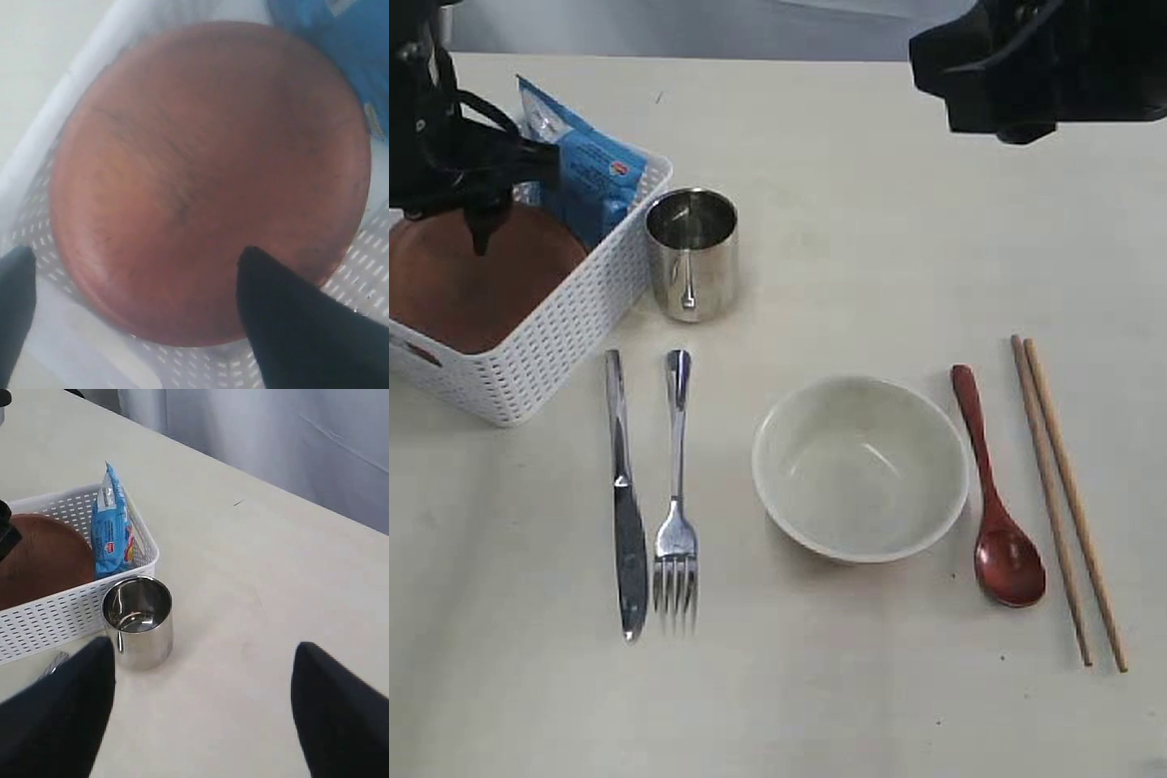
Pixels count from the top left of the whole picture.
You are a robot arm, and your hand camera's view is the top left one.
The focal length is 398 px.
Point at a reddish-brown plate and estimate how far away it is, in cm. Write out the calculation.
Pixel: (207, 179)
Edges: (67, 270), (349, 87)
Apparent span = sqrt((349 - 67)^2 + (270 - 87)^2) = 336 px
Actual span: about 14.3 cm
Depth = focal length * actual span / apparent span = 398 * 14.3 / 336 = 16.9 cm
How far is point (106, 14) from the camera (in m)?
0.231
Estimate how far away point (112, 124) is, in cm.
16.4
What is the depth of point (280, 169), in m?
0.181
